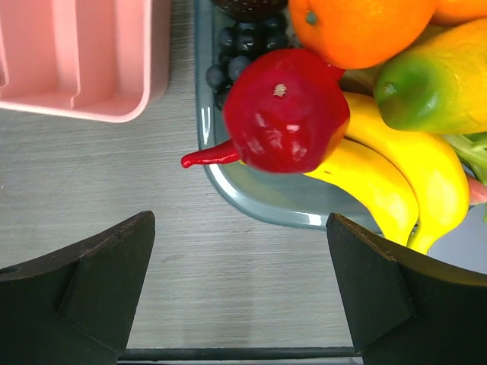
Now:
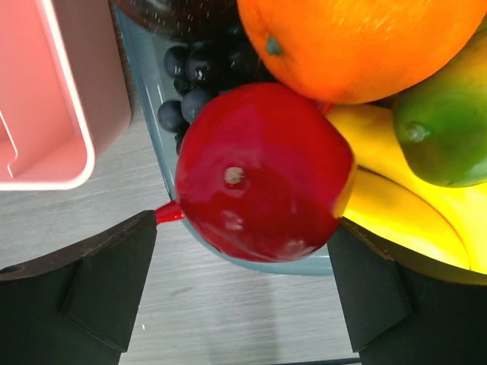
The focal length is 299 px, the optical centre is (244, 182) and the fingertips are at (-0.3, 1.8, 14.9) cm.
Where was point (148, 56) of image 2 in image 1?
[207, 30]
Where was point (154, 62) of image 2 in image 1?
[210, 36]
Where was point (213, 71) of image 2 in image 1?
[255, 46]
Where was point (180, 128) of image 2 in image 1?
[222, 85]
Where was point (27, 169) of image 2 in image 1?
[85, 106]
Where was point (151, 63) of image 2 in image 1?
[208, 36]
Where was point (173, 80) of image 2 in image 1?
[221, 51]
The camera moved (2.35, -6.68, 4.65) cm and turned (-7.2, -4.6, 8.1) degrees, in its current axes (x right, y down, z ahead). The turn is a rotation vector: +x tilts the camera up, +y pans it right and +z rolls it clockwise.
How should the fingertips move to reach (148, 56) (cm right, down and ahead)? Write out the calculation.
In image 1: (207, 30)
Lens distortion: small
Without the rotation = (207, 30) rotated by (7.2, 4.6, -8.1) degrees = (204, -13)
Shift in y = -13 - 56 = -69 px
Pixels from centre = -13 - 182 = -195 px
Depth = (focal length × move down - pixels from centre × move ahead) / shift = (299 × (-6.68) - (-195) × 4.65) / (-69) = (-1997.32 - (-906.75)) / (-69) = -1090.57 / (-69) = 15.8 cm
Right of the camera = (x - centre x) × depth / focal length = (148 - 244) × 15.8 / 299 = -5.1 cm
Down from the camera = (y - centre y) × depth / focal length = (56 - 182) × 15.8 / 299 = -6.7 cm
From the fingertips = (right, down, depth) - fingertips = (-5.1, -6.7, 15.8) - (-0.3, 1.8, 14.9) = (-4.8, -8.5, 0.9) cm
Is that point where the fingertips would close? no
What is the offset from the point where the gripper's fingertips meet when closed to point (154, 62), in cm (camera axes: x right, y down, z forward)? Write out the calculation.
In image 1: (210, 36)
Lens distortion: small
Without the rotation = (210, 36) rotated by (7.2, 4.6, -8.1) degrees = (208, -7)
Shift in y = -7 - 62 = -69 px
Pixels from centre = -7 - 182 = -189 px
Depth = (focal length × move down - pixels from centre × move ahead) / shift = (299 × (-6.68) - (-189) × 4.65) / (-69) = (-1997.32 - (-878.85)) / (-69) = -1118.47 / (-69) = 16.2 cm
Right of the camera = (x - centre x) × depth / focal length = (154 - 244) × 16.2 / 299 = -4.9 cm
Down from the camera = (y - centre y) × depth / focal length = (62 - 182) × 16.2 / 299 = -6.5 cm
From the fingertips = (right, down, depth) - fingertips = (-4.9, -6.5, 16.2) - (-0.3, 1.8, 14.9) = (-4.6, -8.3, 1.3) cm
Is that point where the fingertips would close? no
